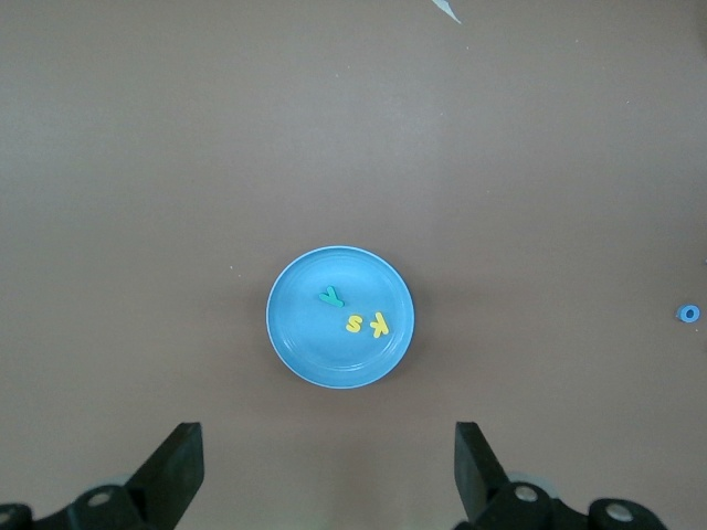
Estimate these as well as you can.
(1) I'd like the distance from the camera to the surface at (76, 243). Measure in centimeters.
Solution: 59.2cm or so.
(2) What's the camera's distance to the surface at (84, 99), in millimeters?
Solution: 559mm or so.
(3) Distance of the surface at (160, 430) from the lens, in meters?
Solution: Looks like 0.637m.
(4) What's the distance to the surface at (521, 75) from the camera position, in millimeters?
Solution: The camera is 537mm from the surface at (521, 75).
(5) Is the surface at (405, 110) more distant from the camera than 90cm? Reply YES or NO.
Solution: NO
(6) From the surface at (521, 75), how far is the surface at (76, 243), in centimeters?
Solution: Straight line: 63.7cm.
